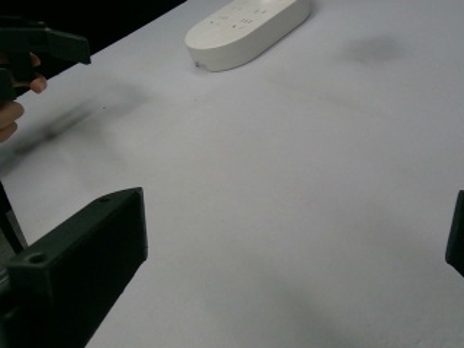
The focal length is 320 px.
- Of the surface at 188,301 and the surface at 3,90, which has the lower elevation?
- the surface at 188,301
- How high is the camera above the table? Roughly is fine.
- 0.17 metres
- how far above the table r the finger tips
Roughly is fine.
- 0.08 metres
